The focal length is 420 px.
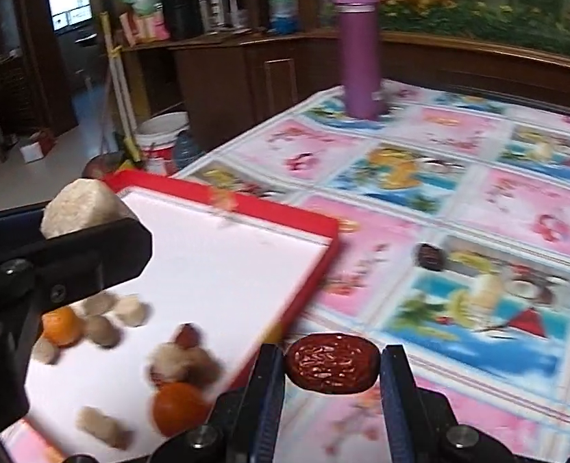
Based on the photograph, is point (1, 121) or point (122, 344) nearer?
point (122, 344)

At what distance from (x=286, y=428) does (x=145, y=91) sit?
2.169 meters

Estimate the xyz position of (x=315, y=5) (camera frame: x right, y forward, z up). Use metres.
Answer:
(0.095, 1.425, 0.853)

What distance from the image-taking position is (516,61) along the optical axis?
3.484 feet

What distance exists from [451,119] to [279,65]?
1.101 meters

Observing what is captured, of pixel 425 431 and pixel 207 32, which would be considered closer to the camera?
pixel 425 431

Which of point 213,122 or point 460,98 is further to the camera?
point 213,122

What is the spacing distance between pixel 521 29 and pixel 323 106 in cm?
94.0

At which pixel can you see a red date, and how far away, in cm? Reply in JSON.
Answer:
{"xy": [333, 364], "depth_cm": 11.5}

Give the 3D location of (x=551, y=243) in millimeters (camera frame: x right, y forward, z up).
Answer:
(235, 321, -9)

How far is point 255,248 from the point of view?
35.9 cm

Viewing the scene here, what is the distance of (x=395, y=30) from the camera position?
1.304 metres

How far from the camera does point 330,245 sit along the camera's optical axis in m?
0.321

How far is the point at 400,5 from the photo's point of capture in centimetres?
125.1

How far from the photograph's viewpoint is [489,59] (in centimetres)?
111.0

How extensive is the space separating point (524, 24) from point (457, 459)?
4.688ft

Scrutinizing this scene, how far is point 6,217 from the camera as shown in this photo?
113 mm

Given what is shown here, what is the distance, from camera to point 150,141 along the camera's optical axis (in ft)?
6.377
